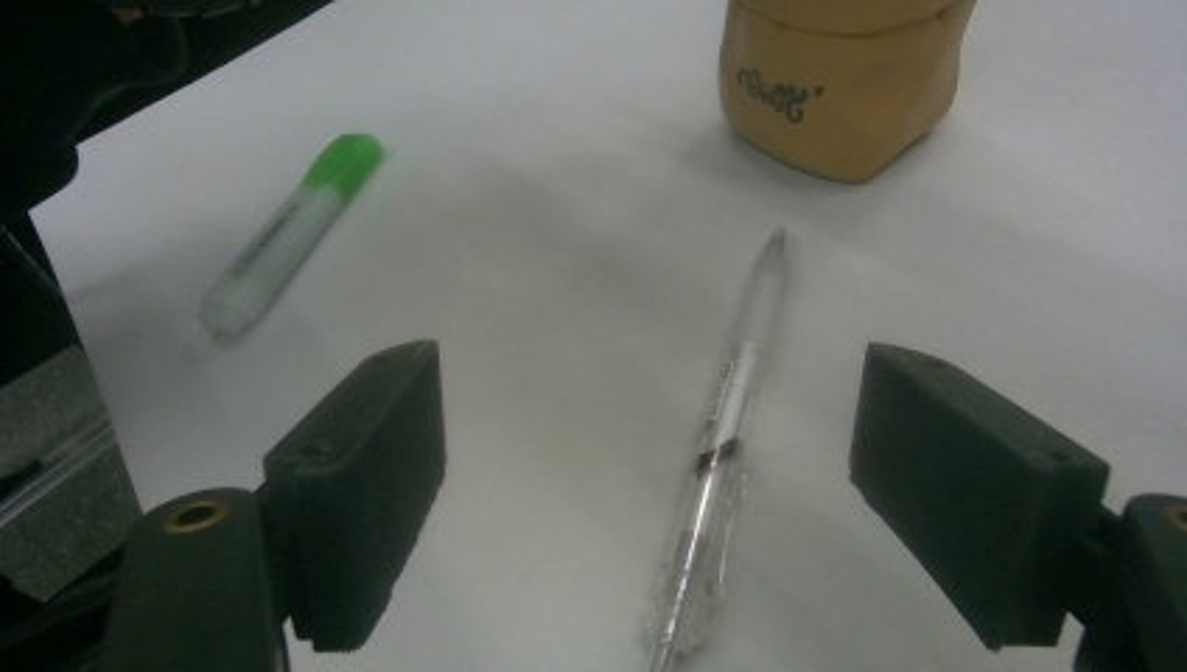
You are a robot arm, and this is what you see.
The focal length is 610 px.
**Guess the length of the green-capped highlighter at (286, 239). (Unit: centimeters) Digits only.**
12

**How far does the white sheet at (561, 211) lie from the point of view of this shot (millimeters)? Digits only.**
253

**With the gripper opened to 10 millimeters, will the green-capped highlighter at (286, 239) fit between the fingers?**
Nope.

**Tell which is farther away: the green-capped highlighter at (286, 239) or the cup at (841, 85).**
green-capped highlighter

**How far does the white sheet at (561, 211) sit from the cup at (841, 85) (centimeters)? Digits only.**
11

